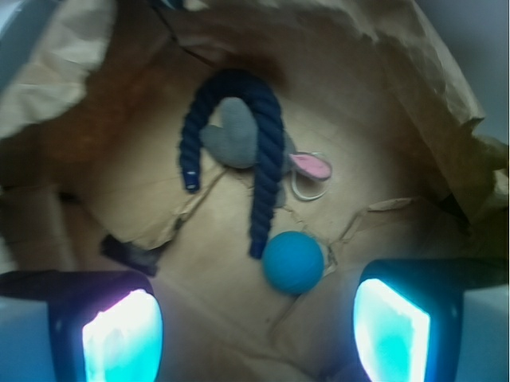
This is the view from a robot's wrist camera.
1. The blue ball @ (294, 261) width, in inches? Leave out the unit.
1.6
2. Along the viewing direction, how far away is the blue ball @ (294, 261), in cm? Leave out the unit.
16.2
